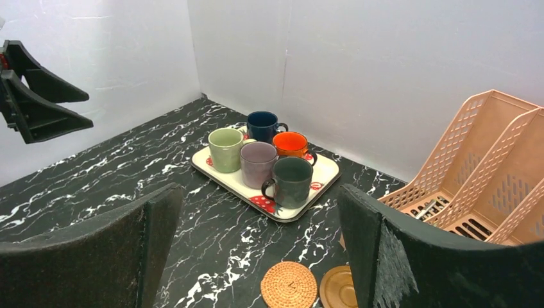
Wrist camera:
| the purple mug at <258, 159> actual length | 112mm. |
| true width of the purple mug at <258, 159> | 75mm. |
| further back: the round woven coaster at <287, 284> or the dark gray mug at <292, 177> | The dark gray mug. |
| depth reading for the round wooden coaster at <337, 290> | 485mm. |
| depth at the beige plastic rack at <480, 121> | 558mm. |
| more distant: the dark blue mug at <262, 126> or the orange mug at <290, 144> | The dark blue mug. |
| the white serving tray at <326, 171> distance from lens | 732mm. |
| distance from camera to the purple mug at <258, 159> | 683mm. |
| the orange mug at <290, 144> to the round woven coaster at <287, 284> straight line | 340mm. |
